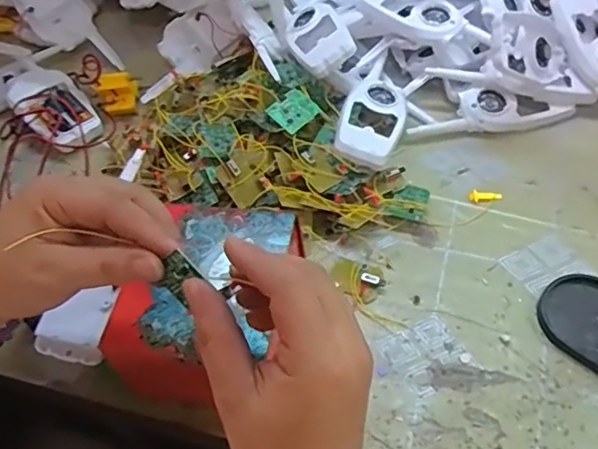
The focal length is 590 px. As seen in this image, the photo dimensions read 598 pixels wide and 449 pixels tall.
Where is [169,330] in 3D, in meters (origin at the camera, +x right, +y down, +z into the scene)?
(-0.081, 0.066, 0.369)

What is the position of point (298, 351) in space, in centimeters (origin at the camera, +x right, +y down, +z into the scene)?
(0.0, 5.1, 23.6)

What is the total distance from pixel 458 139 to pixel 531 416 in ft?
0.872

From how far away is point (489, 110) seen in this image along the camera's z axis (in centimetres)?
56.2

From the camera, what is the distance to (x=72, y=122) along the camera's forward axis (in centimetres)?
59.9

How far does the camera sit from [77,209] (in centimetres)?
28.8

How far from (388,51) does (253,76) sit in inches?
5.65

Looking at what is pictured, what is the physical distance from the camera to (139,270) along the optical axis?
0.930 feet

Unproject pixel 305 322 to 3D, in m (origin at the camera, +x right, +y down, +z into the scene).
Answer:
(0.002, 0.040, 0.236)

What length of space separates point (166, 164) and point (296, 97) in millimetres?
134

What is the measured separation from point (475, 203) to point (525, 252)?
6.2 centimetres

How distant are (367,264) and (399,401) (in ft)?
0.390

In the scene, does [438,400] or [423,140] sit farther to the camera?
[423,140]

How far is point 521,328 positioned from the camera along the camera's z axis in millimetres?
444

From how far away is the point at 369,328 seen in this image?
0.456 m

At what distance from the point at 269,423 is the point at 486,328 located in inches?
10.03

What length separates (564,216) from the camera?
503mm

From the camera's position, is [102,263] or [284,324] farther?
[102,263]

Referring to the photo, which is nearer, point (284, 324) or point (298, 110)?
point (284, 324)

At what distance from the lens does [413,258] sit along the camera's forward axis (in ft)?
1.617

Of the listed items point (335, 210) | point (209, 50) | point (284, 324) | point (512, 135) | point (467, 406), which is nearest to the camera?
point (284, 324)

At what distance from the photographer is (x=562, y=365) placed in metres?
0.425

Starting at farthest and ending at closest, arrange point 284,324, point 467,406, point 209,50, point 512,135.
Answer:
point 209,50
point 512,135
point 467,406
point 284,324
